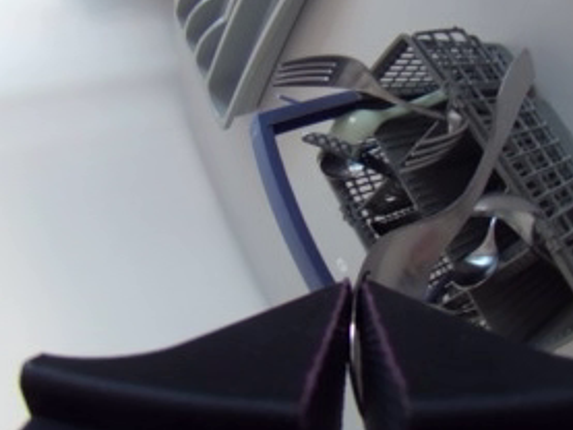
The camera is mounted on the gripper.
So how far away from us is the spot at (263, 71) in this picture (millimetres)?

Roughly 628 mm from the viewpoint.

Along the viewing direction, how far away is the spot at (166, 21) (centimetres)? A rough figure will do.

Looks like 115 cm.

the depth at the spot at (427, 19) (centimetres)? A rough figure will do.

About 40 cm from the camera.

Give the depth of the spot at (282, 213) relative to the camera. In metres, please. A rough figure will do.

It's about 0.26 m away.

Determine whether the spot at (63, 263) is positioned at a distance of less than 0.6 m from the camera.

no

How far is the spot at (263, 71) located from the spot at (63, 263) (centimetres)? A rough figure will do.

I get 49 cm.

